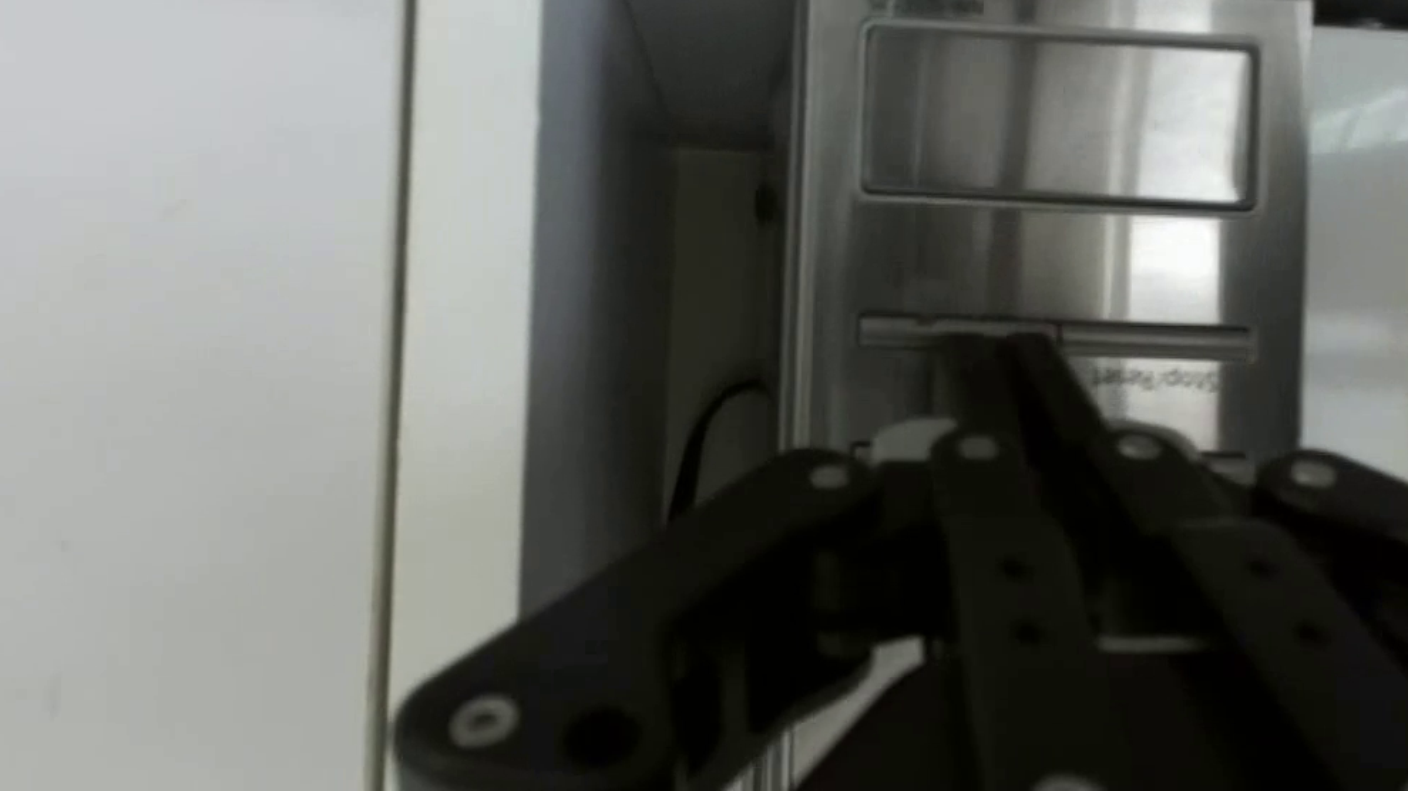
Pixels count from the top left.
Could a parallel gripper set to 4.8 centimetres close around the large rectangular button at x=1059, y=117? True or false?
True
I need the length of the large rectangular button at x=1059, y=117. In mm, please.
About 67 millimetres
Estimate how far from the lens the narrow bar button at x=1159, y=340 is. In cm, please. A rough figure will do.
About 18 centimetres
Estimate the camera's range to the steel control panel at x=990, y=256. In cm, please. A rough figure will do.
About 18 centimetres
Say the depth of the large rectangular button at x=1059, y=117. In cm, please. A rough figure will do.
About 17 centimetres
